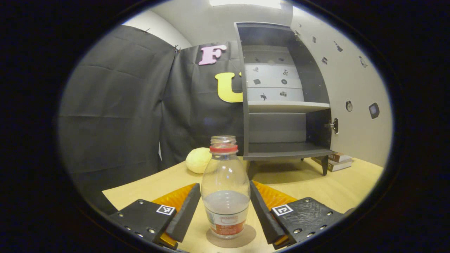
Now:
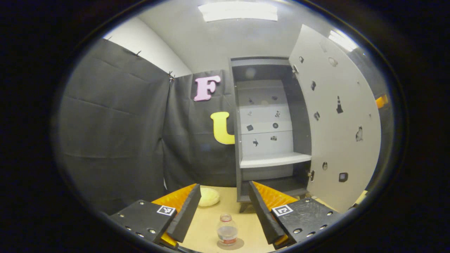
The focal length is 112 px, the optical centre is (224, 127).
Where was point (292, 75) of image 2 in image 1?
[295, 38]
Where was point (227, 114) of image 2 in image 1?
[232, 74]
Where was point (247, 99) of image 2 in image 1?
[253, 58]
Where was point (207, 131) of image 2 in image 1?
[211, 90]
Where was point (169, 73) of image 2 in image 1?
[175, 46]
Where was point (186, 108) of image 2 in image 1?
[190, 71]
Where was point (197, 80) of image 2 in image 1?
[202, 49]
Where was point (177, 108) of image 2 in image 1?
[180, 73]
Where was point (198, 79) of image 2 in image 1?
[203, 48]
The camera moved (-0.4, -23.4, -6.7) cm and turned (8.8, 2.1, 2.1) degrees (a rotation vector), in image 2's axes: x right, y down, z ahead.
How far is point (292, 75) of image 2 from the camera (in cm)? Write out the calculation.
Same point in image 1: (295, 38)
Lens distortion: too large to triangulate
Depth by eye ≈ 53.4 cm
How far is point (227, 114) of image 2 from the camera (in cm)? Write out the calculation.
Same point in image 1: (232, 74)
Lens distortion: too large to triangulate
Depth by eye ≈ 99.9 cm
